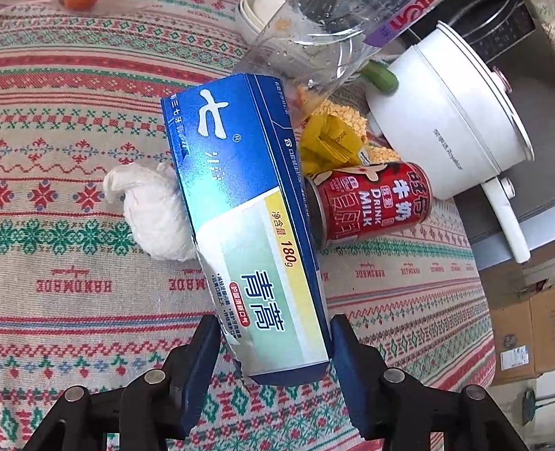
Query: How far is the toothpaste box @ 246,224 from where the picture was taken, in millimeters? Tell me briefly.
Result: Roughly 98 mm from the viewpoint.
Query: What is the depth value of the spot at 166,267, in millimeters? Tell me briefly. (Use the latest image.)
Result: 138 mm.
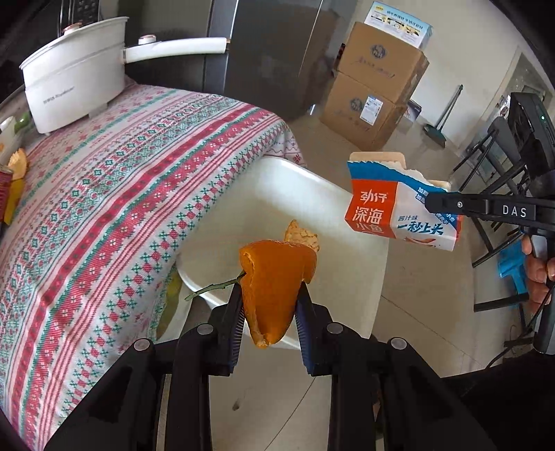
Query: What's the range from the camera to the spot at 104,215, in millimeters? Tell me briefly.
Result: I'd say 145 mm.
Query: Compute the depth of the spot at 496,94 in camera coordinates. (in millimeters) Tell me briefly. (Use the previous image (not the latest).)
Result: About 214 mm from the camera.
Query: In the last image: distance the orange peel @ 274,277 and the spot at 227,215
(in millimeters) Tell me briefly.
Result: Approximately 186 mm.
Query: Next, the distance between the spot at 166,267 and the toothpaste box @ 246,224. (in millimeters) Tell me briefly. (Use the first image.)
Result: Approximately 65 mm.
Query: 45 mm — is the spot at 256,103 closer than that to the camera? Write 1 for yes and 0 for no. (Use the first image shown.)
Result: 0
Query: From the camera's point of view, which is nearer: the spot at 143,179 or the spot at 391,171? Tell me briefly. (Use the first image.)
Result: Looks like the spot at 143,179.
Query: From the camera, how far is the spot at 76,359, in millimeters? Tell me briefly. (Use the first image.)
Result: 94 mm, roughly.
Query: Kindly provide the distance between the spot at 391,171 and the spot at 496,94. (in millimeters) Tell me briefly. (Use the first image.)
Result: 199 mm or so.
